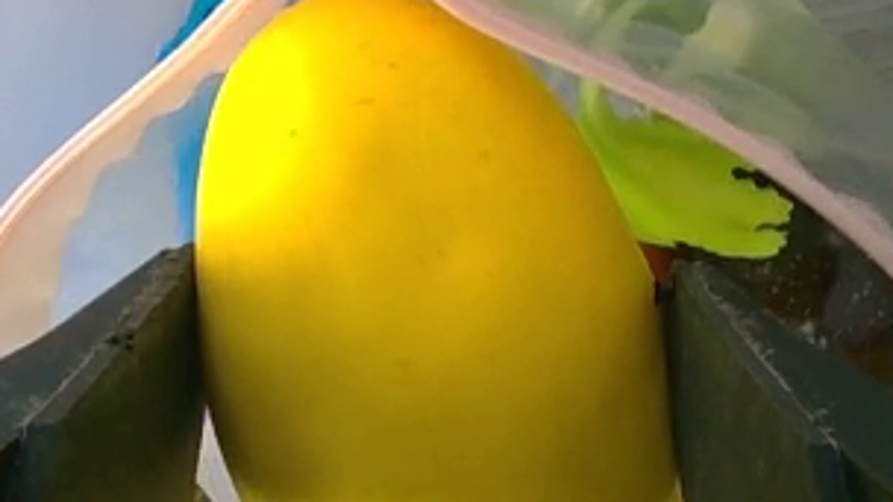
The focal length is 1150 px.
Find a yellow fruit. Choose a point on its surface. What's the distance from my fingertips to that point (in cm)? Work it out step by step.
Where the fingertips would meet: pixel (444, 293), depth ≈ 14.9 cm
Yellow fruit: pixel (433, 318), depth ≈ 12.5 cm
Forward = object depth - fingertip depth = 12.5 - 14.9 = -2.4 cm
Right of the fingertips ≈ -0.1 cm
Down from the fingertips ≈ 0.0 cm
Distance = √(forward² + right² + down²) = √((-2.4)² + (-0.1)² + 0.0²) = 2.4 cm
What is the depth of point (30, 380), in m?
0.10
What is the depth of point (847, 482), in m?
0.09
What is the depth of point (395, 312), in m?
0.12
